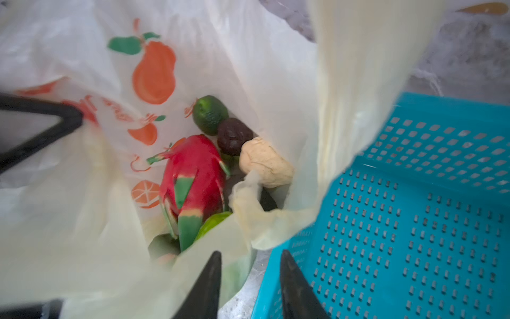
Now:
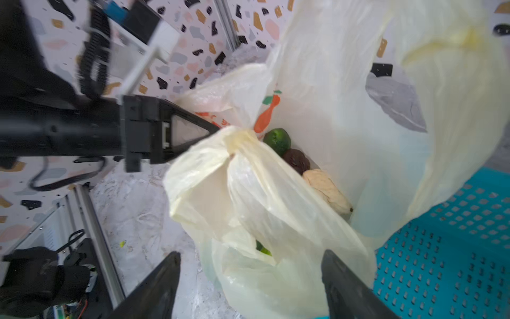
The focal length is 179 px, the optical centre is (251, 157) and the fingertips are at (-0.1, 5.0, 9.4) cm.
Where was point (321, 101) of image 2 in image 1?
[219, 43]
